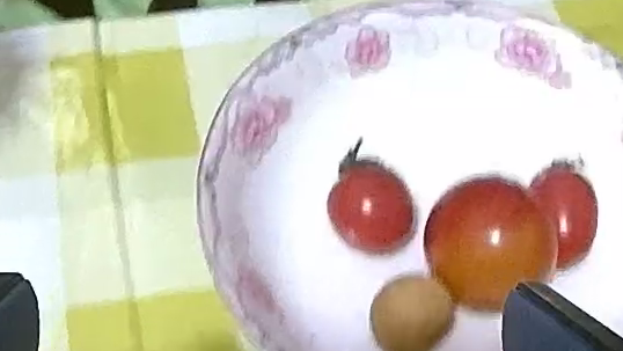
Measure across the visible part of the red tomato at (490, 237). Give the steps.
Physical span: about 3.7 cm
Edge pixels: (435, 276), (537, 205)
Span in pixels = sqrt((537 - 435)^2 + (276 - 205)^2) = 124 px
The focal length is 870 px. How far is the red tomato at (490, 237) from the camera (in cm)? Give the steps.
Distance from the camera = focal length * physical span / span in pixels = 870 * 3.7 / 124 = 26.0 cm
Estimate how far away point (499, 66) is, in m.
0.33
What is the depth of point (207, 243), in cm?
25.1
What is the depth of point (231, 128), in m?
0.29
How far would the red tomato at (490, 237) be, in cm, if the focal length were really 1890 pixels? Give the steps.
Distance from the camera = focal length * physical span / span in pixels = 1890 * 3.7 / 124 = 56.4 cm
